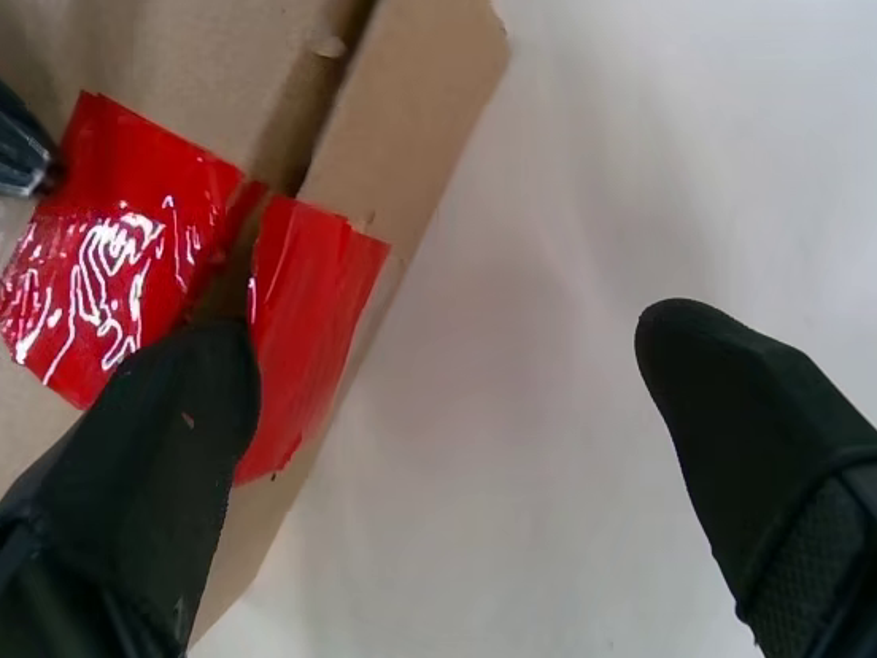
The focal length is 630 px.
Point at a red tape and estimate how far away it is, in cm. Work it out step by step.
Location: (110, 243)
Edge pixels: (36, 376), (174, 134)
Size in pixels = sqrt((174 - 36)^2 + (376 - 134)^2) = 279 px
Actual size ≈ 4.4 cm
Depth = focal length * actual size / size in pixels = 630 * 4.4 / 279 = 9.9 cm
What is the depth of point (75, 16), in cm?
11.4
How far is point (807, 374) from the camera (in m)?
0.07
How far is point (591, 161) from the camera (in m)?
0.15
